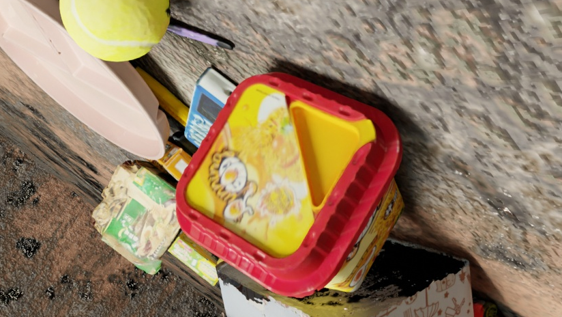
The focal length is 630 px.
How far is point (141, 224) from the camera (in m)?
0.783
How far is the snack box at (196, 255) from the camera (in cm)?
98.1
